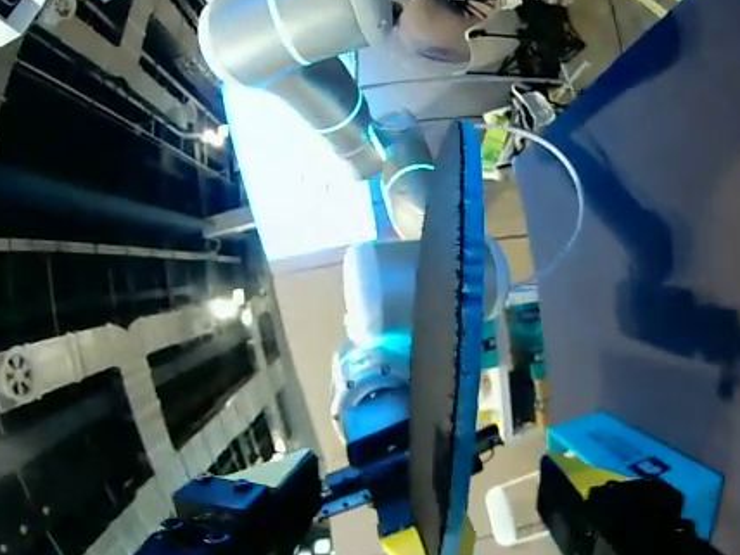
Q1. What is the depth value of the surface at 287,299? Measure in meters. Number only.
A1. 2.41

Q2. How far does the camera sit from the surface at 256,308? Measure in meters. Number only.
A2. 6.78

Q3. Tell me the distance from the camera to the surface at 151,261. Measure in meters. Number only.
A3. 4.58

Q4. Which of these two is further from the camera: the surface at 524,236, the surface at 237,338?
A4. surface at 237,338

Q5. Find the depth of the surface at 177,459. Measure in meters. Number only.
A5. 4.06

Q6. Give me the range from the camera to the surface at 657,341. Measure in meters. Number only.
A6. 0.44

Q7. Measure how far the surface at 151,261 and the surface at 524,236 are from each other. Measure in meters. Number only.
A7. 4.77

